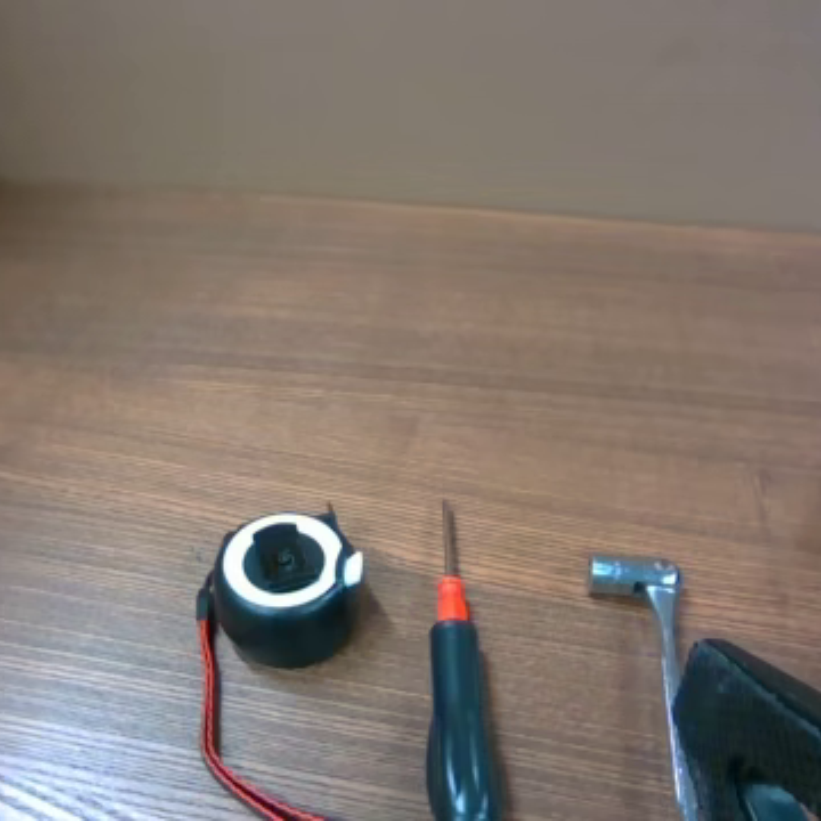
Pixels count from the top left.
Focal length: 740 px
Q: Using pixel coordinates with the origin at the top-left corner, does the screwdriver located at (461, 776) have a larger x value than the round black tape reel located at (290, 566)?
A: Yes
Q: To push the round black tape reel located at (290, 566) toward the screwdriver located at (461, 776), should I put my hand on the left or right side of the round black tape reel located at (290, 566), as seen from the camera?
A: Left
